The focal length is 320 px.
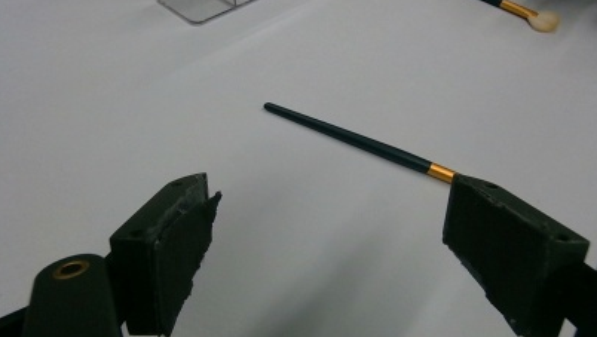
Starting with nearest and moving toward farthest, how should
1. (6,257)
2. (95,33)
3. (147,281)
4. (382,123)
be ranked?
(147,281), (6,257), (382,123), (95,33)

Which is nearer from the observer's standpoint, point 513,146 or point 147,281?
point 147,281

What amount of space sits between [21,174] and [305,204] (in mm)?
154

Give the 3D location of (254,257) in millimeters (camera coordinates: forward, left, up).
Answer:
(158, 22, -44)

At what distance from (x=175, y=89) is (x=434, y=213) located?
0.184 meters

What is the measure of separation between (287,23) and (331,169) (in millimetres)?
157

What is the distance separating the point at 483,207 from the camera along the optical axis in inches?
3.20

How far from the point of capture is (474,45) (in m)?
0.285

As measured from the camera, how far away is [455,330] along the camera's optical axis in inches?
5.75

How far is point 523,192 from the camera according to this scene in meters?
0.196

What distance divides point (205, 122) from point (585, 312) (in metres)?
0.194

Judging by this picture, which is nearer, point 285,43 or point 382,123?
point 382,123

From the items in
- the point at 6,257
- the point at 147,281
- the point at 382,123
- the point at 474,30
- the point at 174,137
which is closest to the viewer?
the point at 147,281

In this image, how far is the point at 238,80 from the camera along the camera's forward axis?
23.2 centimetres

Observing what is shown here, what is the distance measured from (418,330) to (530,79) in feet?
0.760

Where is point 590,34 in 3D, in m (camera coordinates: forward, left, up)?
(0.311, -0.283, 0.130)

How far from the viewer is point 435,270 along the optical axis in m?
0.162

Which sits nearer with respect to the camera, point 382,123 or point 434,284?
point 434,284

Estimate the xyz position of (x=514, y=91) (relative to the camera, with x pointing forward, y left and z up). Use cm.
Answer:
(25.2, -17.0, 6.1)

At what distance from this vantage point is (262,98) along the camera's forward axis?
224mm

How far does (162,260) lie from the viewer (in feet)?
0.219

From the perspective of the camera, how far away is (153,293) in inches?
2.58

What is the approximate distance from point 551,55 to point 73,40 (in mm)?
399
